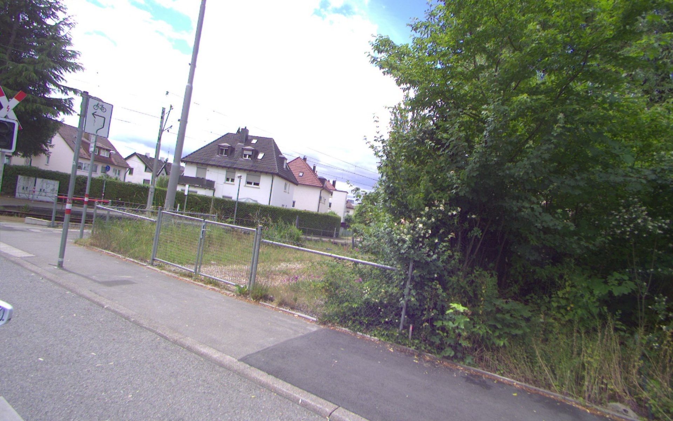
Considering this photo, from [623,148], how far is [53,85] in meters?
27.2

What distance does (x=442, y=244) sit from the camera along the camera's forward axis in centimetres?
463

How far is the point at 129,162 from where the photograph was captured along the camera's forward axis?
68713 millimetres

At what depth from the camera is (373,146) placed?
4.73m

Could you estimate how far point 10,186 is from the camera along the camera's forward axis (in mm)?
21554

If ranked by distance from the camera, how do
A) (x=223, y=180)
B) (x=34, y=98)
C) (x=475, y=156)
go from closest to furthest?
(x=475, y=156), (x=34, y=98), (x=223, y=180)

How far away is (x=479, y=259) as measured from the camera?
510 centimetres

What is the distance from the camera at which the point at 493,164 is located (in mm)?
4155

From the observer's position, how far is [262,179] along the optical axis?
1596 inches

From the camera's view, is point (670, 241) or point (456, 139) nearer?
point (456, 139)

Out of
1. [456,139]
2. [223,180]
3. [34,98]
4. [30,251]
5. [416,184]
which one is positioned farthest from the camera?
[223,180]

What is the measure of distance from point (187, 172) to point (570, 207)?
140ft

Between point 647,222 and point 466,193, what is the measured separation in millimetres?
2157

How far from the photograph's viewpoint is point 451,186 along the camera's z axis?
14.5 feet

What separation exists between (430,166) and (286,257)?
745cm

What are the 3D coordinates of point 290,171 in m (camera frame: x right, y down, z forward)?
(-6.62, -6.59, 48.52)

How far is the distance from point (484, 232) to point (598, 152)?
5.66 feet

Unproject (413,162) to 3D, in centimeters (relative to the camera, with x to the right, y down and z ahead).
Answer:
(125, -90, 570)

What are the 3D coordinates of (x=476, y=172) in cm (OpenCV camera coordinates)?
(162, -53, 406)

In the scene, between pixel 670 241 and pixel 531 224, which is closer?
pixel 531 224

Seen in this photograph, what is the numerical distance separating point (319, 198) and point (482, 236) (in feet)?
170

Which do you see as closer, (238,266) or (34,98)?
(238,266)

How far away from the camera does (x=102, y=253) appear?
8084 mm
